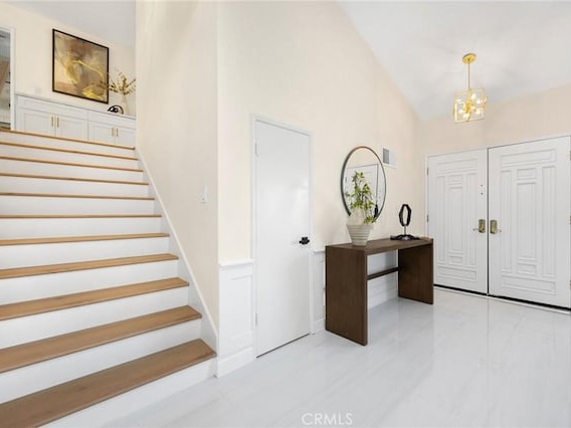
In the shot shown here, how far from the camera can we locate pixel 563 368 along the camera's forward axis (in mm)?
2132

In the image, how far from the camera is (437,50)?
3.38 m

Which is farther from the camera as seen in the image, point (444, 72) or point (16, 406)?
point (444, 72)

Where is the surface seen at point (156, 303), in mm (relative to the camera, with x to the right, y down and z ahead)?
(-1013, 705, 2152)

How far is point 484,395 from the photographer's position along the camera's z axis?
1816mm

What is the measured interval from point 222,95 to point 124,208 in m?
1.68

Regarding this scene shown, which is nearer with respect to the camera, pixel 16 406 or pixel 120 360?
pixel 16 406

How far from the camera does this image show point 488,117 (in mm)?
3945

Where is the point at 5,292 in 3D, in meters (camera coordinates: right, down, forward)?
(-1.79, 0.50, 1.75)

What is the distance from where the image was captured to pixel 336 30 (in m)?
3.08

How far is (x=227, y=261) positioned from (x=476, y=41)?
3.67 m

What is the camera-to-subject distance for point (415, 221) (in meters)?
4.44

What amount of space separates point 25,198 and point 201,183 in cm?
154

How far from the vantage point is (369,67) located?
3574 mm

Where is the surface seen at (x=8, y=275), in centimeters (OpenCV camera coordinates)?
(-178, 40, 176)

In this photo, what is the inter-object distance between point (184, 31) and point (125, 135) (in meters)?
2.96

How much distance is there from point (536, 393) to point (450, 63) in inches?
140

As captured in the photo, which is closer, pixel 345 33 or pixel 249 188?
pixel 249 188

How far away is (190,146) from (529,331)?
3777 millimetres

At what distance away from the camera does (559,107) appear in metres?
3.40

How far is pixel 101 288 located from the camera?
209 cm

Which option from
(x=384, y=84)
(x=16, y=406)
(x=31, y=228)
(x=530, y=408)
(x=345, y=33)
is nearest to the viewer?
(x=16, y=406)

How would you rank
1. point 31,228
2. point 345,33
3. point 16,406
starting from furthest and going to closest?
1. point 345,33
2. point 31,228
3. point 16,406
